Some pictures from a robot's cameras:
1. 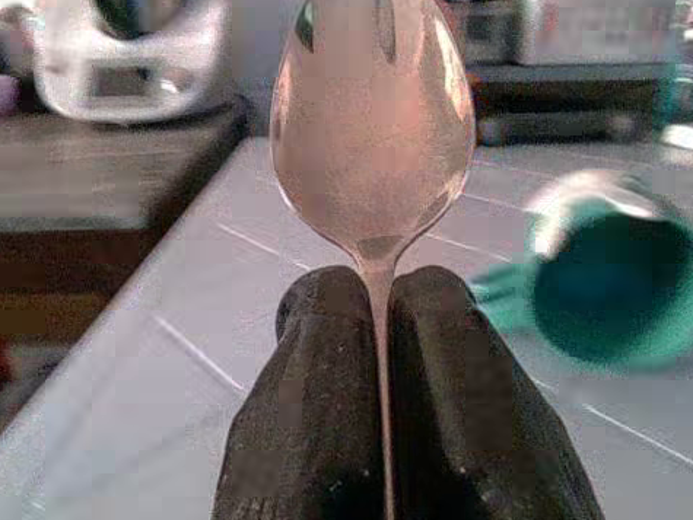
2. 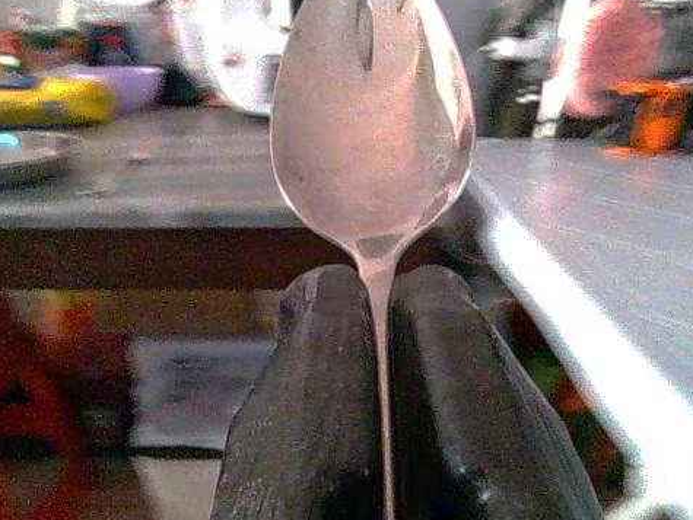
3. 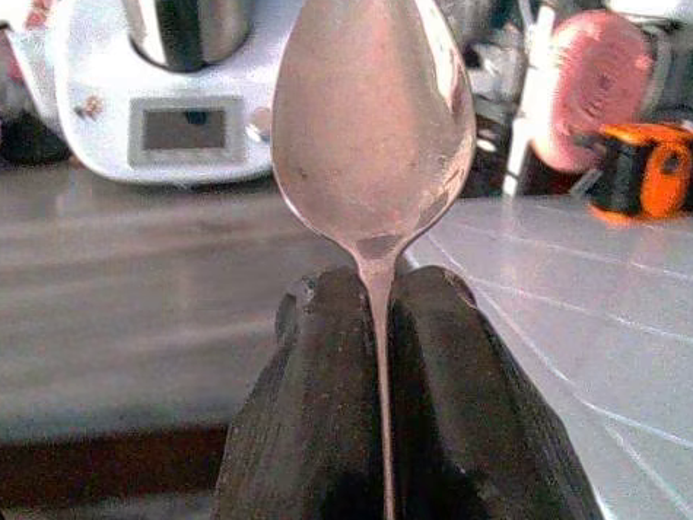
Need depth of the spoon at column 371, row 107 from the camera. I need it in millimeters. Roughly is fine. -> 119
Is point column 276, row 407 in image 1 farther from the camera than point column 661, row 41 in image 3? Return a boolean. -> False
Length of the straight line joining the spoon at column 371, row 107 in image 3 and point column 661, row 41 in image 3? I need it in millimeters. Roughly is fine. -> 608
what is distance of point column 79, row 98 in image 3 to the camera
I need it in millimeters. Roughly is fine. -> 639
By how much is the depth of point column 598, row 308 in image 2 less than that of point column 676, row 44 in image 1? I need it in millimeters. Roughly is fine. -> 421
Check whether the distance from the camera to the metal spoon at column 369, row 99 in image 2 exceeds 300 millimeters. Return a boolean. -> False
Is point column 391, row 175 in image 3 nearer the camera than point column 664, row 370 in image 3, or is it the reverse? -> point column 391, row 175 in image 3
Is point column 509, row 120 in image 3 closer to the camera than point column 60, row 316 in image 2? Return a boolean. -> True
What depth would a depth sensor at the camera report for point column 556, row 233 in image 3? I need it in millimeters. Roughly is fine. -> 525
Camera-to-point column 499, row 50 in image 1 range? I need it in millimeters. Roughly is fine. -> 827
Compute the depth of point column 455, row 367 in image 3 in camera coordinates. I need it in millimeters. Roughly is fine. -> 68
